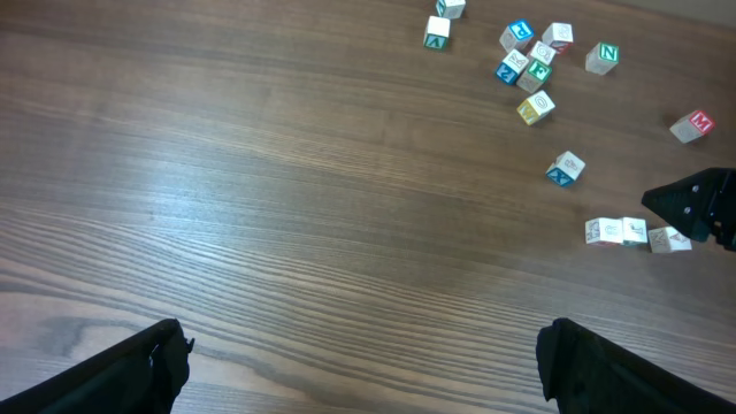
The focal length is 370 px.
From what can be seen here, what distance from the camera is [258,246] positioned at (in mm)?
449

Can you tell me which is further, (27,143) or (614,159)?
(614,159)

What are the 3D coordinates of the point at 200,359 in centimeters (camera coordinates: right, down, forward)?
(-18.6, 16.8, 41.1)

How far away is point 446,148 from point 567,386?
1.442 feet

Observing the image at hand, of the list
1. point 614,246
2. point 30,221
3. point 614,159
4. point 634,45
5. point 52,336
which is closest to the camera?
point 52,336

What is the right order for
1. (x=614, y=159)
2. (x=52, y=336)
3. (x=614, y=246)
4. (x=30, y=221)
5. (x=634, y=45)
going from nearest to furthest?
(x=52, y=336) < (x=30, y=221) < (x=614, y=246) < (x=614, y=159) < (x=634, y=45)

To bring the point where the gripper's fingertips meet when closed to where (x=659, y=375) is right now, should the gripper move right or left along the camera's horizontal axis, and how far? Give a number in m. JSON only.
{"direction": "right", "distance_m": 0.052}

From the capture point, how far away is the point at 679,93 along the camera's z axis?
1.856 feet

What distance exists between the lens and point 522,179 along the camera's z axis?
504 mm

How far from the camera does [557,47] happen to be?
1.798 ft

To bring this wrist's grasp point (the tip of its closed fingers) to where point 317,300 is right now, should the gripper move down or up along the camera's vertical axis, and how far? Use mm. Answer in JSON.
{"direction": "down", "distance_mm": 76}

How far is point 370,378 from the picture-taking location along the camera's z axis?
42.1cm

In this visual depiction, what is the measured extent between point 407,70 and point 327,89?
11.9cm

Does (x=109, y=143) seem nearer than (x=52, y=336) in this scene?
No

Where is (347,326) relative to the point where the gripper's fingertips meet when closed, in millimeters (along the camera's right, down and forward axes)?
(-23, 104, 339)

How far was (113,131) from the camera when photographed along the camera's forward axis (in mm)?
471

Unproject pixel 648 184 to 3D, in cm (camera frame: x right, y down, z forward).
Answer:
(39.3, -3.3, 52.0)

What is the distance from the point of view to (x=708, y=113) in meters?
0.561

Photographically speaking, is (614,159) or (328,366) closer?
(328,366)

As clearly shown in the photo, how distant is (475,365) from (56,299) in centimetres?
48.2

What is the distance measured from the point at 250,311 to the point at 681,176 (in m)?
0.615

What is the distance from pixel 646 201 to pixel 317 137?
387 mm

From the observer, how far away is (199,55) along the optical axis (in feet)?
1.676

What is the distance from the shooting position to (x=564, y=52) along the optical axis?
0.566 metres

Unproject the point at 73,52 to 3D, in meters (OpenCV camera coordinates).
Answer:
(-0.397, -0.209, 0.496)

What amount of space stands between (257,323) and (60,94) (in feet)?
1.289

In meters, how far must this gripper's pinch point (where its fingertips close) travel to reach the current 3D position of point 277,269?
0.367
